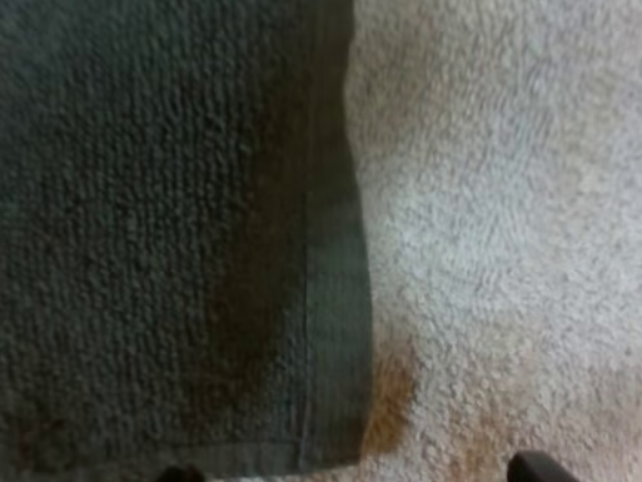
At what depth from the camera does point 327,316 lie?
0.501ft

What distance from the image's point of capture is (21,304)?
0.15m

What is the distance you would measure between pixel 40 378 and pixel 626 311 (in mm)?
119

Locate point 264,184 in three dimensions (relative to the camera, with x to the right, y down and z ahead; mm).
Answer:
(-11, -11, 147)

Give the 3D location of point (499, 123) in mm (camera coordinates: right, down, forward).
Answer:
(35, -23, 150)

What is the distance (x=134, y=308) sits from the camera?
14.8 cm

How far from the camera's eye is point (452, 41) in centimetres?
14.7

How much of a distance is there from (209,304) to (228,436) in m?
0.03

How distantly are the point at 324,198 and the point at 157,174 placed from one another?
1.27 inches

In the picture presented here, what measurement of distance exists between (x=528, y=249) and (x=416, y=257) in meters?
0.02

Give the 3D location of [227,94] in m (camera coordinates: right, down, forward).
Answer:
(-0.018, -0.027, 0.144)

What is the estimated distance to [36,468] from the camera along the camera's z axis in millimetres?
151

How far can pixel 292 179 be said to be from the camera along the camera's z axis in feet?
0.48

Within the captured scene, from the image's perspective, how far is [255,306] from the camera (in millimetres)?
151

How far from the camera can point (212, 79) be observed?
14.3 centimetres

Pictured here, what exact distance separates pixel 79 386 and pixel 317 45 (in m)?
0.08

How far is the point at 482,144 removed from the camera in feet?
0.49

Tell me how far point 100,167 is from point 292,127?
0.120 ft
